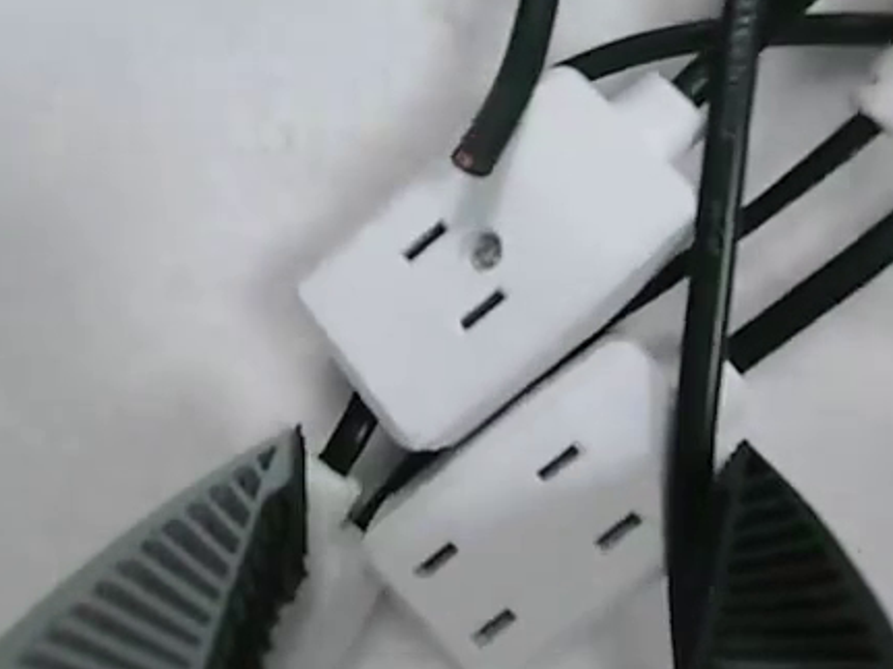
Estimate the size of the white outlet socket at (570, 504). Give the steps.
True size ≈ 4.5 cm
Edge pixels: (417, 619), (666, 433)
Apparent size = √((666 − 417)² + (619 − 433)²) = 311 px
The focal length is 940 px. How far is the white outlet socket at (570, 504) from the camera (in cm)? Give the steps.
Distance from the camera = focal length × true size ÷ apparent size = 940 × 4.5 ÷ 311 = 13.6 cm
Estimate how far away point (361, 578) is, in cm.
13.9
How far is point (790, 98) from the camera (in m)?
0.130
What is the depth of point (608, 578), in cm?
13.1
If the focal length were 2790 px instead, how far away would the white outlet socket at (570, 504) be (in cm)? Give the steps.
Distance from the camera = focal length × true size ÷ apparent size = 2790 × 4.5 ÷ 311 = 40.4 cm
